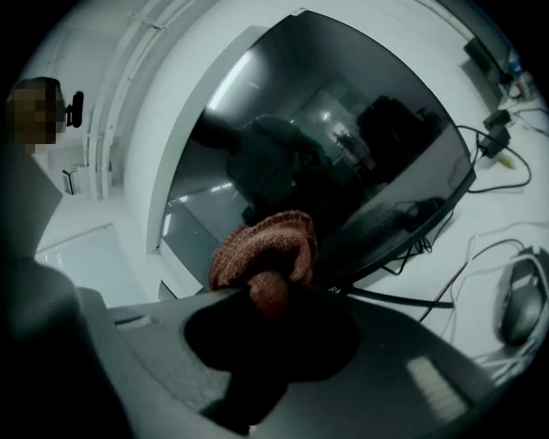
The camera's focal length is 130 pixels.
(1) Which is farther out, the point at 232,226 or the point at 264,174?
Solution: The point at 232,226 is further.
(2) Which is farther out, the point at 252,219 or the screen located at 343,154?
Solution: The point at 252,219 is further.
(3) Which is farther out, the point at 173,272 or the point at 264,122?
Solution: The point at 173,272 is further.
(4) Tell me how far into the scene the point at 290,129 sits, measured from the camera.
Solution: Around 13.5 centimetres.
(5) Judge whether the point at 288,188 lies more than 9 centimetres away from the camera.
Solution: yes
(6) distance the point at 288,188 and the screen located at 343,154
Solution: About 7.6 centimetres apart.
